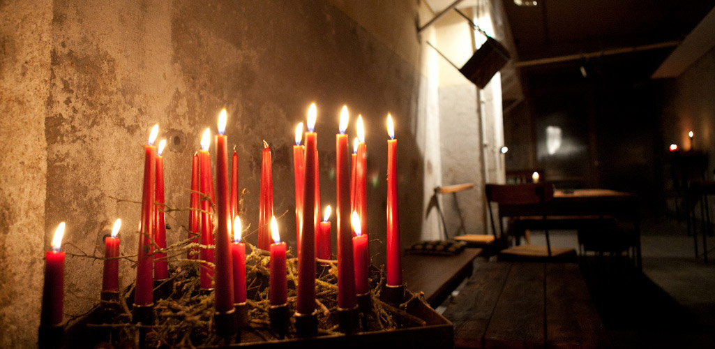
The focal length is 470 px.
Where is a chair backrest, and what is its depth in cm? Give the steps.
Pixel: (519, 193)
Edges: (486, 194), (552, 192)
Apparent size = √((552 − 486)² + (194 − 192)²) = 66 px
True size ≈ 40.1 cm
Distance = focal length × true size / apparent size = 470 × 40.1 / 66 = 285.6 cm
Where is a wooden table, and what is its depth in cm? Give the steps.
Pixel: (584, 207)
Edges: (501, 204), (639, 213)
Apparent size = √((639 − 501)² + (213 − 204)²) = 138 px
True size ≈ 104.6 cm
Distance = focal length × true size / apparent size = 470 × 104.6 / 138 = 356.2 cm
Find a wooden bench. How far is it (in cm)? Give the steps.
Pixel: (437, 273)
Edges: (404, 282), (480, 253)
Apparent size = √((480 − 404)² + (282 − 253)²) = 81 px
True size ≈ 35.8 cm
Distance = focal length × true size / apparent size = 470 × 35.8 / 81 = 207.7 cm
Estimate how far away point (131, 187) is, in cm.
132.8
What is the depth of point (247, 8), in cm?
173.7
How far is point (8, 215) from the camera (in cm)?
112.4
